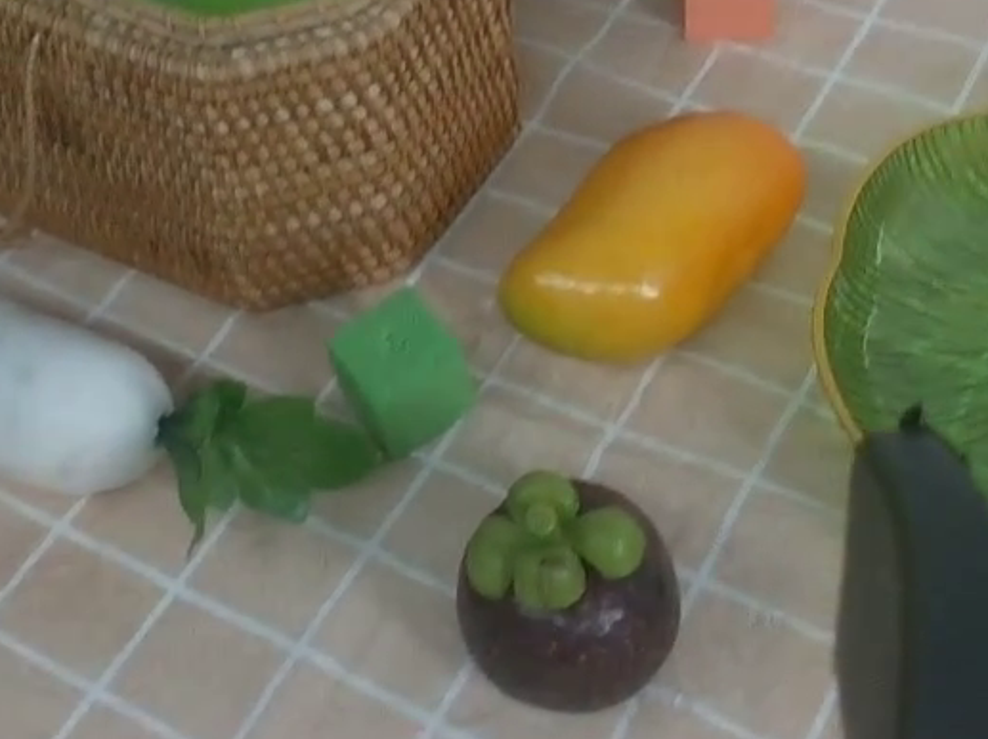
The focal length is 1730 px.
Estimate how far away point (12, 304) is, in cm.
60.7
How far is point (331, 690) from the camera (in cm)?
51.8
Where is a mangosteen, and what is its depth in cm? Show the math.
Position in the image: (564, 570)
Opposite edges: (541, 708), (598, 486)
Size in pixels = √((598 - 541)² + (708 - 486)²) = 229 px
Real size ≈ 6.4 cm
Distance = focal length · real size / size in pixels = 1730 · 6.4 / 229 = 48.3 cm
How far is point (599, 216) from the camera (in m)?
0.587
